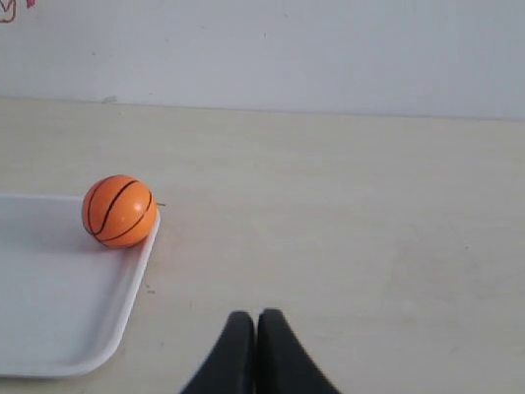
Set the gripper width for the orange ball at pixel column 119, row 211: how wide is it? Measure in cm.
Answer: 5.8 centimeters.
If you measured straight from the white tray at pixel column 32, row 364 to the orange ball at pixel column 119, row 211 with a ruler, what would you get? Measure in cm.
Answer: 12.5 centimeters.
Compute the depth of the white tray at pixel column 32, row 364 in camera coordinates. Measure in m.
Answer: 0.320 meters.
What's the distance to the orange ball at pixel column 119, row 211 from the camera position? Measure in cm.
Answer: 38.3 centimeters.
